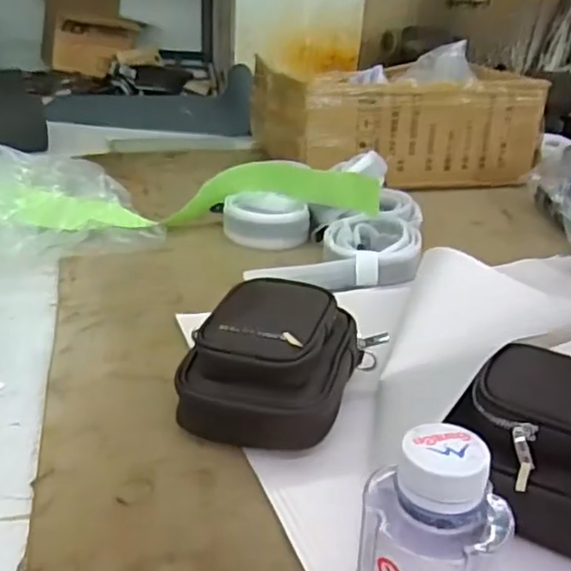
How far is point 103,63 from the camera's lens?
2144 millimetres

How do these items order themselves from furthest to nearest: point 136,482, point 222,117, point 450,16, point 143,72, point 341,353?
point 450,16
point 143,72
point 222,117
point 341,353
point 136,482

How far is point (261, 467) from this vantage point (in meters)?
0.478

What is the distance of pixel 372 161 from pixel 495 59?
6.415 feet

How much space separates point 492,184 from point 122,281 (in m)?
0.667

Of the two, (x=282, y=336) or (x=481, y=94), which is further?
(x=481, y=94)

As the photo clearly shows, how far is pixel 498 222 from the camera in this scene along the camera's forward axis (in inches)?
37.23

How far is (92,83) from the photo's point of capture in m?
2.008

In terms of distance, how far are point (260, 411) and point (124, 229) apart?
1.452 feet

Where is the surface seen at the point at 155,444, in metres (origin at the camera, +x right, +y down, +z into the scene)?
(-0.101, 0.124, 0.490)

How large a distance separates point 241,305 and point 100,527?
200mm

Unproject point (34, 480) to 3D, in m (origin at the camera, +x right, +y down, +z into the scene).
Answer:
(-0.187, 0.145, 0.462)

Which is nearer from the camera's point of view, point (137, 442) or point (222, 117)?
point (137, 442)

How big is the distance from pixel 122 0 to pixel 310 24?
0.721 m

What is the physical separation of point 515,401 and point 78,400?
1.148 ft

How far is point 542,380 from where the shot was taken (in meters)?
0.450

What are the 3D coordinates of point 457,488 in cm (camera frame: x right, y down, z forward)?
(6.1, 7.2, 22.7)

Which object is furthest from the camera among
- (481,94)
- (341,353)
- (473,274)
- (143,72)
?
(143,72)

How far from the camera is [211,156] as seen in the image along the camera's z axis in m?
1.218

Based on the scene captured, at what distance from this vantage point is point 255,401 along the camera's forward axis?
1.534 feet

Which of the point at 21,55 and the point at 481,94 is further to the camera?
the point at 21,55

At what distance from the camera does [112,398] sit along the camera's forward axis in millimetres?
544

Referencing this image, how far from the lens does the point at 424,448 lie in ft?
0.773
